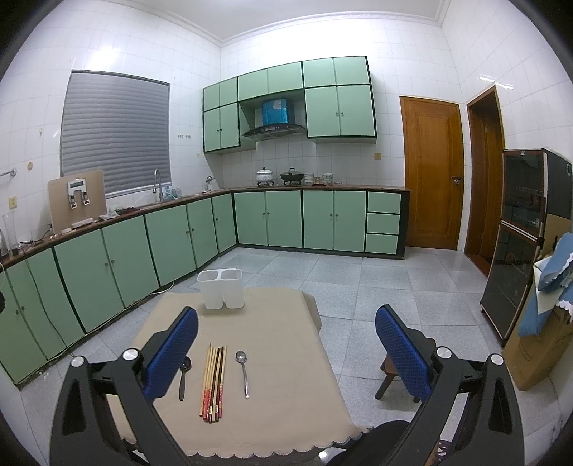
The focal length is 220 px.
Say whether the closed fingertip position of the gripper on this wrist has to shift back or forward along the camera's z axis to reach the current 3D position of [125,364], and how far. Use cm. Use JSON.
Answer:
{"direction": "back", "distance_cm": 6.9}

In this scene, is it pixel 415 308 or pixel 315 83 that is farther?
pixel 315 83

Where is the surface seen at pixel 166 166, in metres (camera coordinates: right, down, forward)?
(-1.453, -0.944, 2.270)

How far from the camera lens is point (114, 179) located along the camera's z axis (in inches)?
64.65

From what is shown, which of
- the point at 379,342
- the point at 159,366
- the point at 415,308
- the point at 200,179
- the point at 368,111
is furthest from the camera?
the point at 200,179

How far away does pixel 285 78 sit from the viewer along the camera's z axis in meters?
2.133

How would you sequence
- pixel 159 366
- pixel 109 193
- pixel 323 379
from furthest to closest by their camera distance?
pixel 109 193, pixel 323 379, pixel 159 366

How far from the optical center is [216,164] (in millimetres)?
3138

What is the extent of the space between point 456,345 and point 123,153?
3.237 meters

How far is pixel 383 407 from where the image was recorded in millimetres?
714

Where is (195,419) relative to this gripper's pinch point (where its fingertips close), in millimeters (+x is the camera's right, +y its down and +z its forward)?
(-187, 322, 184)

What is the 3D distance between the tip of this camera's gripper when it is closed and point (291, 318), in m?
0.576

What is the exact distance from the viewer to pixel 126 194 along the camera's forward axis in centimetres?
180.6

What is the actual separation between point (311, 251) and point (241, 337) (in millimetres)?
2100

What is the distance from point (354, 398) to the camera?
798mm

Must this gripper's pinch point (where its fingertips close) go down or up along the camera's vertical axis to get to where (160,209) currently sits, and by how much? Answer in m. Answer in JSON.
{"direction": "up", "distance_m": 0.351}

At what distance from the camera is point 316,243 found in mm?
2572

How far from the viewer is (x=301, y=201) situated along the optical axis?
2.471 m

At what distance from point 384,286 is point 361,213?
86.0 centimetres

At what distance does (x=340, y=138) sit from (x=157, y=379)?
101.30 inches

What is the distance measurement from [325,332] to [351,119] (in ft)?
6.957

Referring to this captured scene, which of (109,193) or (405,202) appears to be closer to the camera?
(109,193)

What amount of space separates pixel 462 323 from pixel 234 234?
8.840 feet

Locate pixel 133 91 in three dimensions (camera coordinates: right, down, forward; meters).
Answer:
(-1.696, -1.695, 1.543)

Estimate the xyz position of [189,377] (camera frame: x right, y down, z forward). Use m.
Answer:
(-0.235, 0.324, 0.426)

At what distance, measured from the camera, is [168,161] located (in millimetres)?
2285

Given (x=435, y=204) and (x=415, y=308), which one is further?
(x=435, y=204)
